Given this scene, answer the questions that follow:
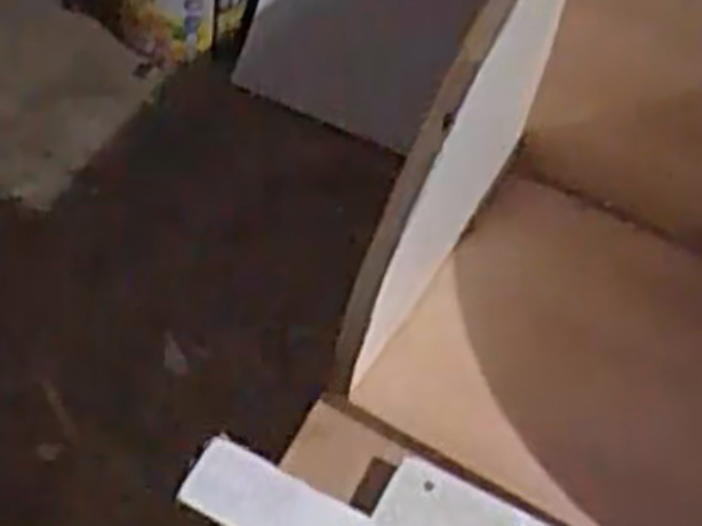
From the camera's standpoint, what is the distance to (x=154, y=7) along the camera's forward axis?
193.4cm

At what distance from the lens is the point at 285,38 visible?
2067 mm

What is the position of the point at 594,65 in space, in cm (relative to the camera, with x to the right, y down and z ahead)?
(18.7, -15.5, 90.2)

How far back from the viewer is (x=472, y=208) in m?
0.930

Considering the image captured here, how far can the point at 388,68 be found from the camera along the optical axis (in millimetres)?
2058

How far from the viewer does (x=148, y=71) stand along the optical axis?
2035 mm

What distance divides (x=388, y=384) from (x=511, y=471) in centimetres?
10.5

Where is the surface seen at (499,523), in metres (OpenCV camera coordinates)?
(0.096, 0.171, 0.787)

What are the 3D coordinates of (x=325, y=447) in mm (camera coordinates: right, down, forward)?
(-20, 129, 819)

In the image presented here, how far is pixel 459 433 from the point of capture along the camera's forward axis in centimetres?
83.1

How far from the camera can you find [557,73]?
92.1 cm

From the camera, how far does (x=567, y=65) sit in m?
0.913

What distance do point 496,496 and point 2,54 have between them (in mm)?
1528

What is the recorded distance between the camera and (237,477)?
75.5 cm
